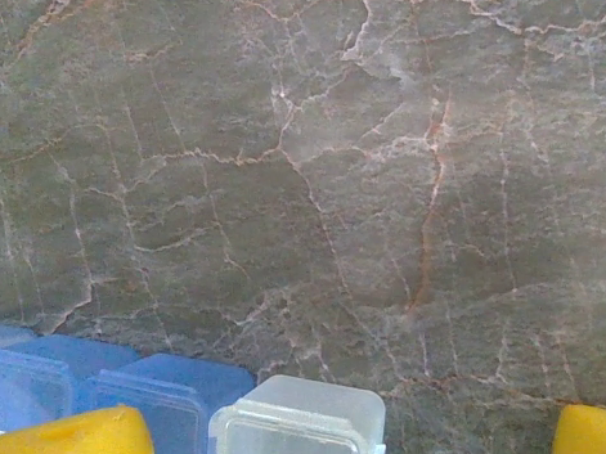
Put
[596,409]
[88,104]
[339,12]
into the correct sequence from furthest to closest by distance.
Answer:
[88,104], [339,12], [596,409]

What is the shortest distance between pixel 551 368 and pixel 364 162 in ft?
0.18

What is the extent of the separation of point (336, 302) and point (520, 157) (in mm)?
46

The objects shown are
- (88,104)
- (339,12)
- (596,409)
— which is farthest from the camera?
(88,104)

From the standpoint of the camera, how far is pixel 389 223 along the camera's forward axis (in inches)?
3.95

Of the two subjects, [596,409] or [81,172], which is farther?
[81,172]

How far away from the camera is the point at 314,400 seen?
3.61 inches

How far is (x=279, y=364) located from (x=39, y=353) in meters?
0.05

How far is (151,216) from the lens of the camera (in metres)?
0.12

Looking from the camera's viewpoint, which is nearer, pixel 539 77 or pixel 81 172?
pixel 539 77

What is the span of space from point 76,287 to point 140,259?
2.0 centimetres

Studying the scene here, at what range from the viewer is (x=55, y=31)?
0.414 feet

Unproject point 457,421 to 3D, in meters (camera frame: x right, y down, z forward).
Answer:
(0.031, 0.039, 0.096)

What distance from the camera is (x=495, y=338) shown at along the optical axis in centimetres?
9.4

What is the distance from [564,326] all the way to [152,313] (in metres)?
0.09

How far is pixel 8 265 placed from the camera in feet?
0.44

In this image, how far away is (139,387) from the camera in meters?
0.10

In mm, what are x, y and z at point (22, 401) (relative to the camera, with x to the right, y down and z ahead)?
(-56, 35, 105)

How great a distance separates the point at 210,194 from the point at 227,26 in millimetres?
37

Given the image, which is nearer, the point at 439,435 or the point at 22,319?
the point at 439,435

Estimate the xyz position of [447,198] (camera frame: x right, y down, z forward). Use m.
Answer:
(0.028, -0.006, 0.096)

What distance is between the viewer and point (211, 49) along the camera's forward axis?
0.11 meters

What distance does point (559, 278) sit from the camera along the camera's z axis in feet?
0.29
